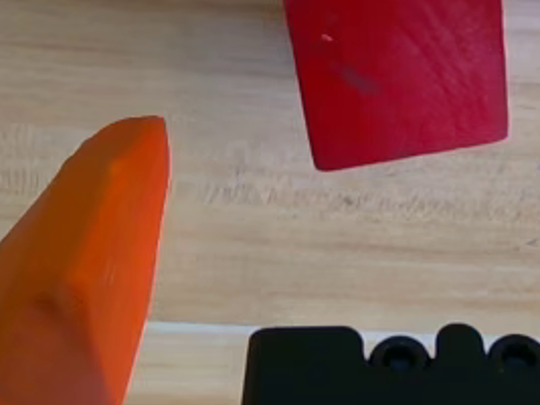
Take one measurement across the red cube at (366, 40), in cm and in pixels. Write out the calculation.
Real size ≈ 3.9 cm
Edge pixels: (294, 53), (499, 18)
Apparent size = √((499 − 294)² + (53 − 18)²) = 208 px
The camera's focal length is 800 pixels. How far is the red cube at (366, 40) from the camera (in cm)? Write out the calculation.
Distance from the camera = focal length × real size ÷ apparent size = 800 × 3.9 ÷ 208 = 15.0 cm
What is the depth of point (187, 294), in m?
0.220
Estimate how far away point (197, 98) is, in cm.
19.4
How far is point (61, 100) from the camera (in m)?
0.191
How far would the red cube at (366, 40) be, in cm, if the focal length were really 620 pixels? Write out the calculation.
Distance from the camera = focal length × real size ÷ apparent size = 620 × 3.9 ÷ 208 = 11.6 cm
